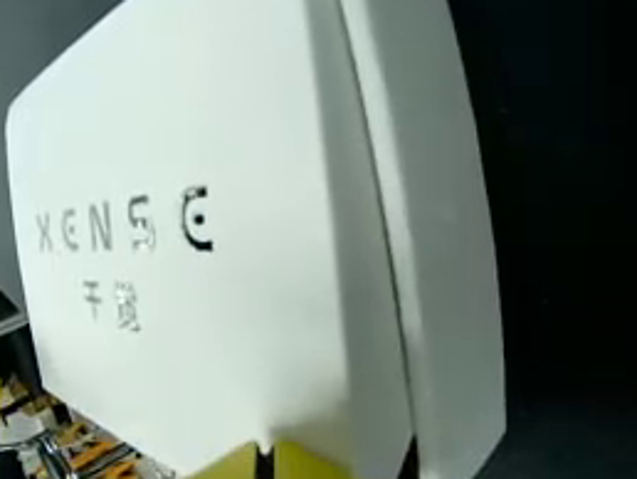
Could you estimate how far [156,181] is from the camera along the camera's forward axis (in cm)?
11.8

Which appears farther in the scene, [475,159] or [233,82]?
[475,159]

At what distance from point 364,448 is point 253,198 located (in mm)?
52

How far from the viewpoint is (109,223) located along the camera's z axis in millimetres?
137

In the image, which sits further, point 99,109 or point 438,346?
point 99,109

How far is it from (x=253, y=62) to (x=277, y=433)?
0.247 ft

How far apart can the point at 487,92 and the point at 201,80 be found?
6.6cm

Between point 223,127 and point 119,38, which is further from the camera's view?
point 119,38

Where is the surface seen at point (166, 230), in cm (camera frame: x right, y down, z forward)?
(-3.6, -0.2, 11.8)

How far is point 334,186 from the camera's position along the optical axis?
0.09m

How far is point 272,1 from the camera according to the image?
89 mm

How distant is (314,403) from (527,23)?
9.4 cm

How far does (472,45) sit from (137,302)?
0.358ft

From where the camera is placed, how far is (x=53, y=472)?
4.551ft

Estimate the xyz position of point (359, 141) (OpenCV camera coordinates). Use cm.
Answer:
(0.8, -1.8, 9.4)

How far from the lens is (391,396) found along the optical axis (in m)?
0.10

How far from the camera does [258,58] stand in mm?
91

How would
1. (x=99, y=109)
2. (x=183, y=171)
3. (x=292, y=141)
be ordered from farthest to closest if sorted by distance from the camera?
(x=99, y=109), (x=183, y=171), (x=292, y=141)

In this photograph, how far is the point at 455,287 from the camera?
109mm

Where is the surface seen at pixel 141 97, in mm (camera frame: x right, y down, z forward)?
(-43, -35, 118)

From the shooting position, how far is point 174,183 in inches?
4.45

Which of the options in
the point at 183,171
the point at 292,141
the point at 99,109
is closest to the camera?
the point at 292,141

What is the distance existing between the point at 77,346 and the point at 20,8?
0.23m
